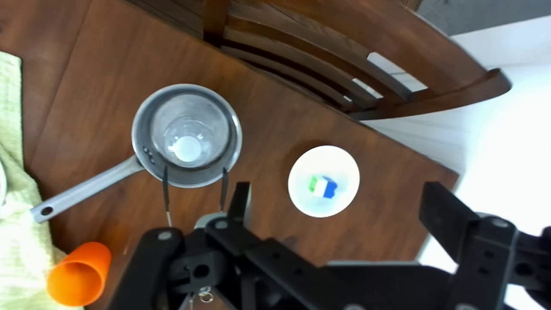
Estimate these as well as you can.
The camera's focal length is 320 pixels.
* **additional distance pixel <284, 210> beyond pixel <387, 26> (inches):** 8.0
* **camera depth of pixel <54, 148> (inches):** 20.1
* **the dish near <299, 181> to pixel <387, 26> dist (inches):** 12.0
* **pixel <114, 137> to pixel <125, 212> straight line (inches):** 5.3
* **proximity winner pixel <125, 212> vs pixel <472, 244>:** pixel <472, 244>
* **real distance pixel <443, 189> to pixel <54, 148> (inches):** 22.5
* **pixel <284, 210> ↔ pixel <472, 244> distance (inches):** 21.3
